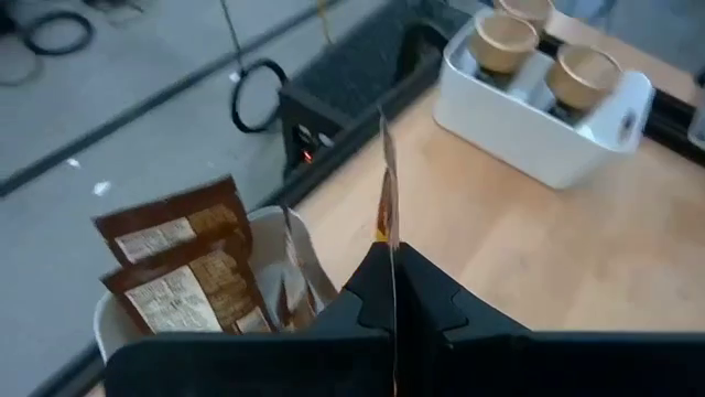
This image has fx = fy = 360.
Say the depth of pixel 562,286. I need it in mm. Roughly 330 millimetres
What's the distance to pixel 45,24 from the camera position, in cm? Roughly 166.2 centimetres
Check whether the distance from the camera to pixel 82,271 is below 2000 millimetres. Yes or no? Yes
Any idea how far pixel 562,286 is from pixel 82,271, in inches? Roughly 51.6 inches
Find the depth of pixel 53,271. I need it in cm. Roughly 109.6 centimetres
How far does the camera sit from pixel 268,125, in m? Roughly 1.426 metres
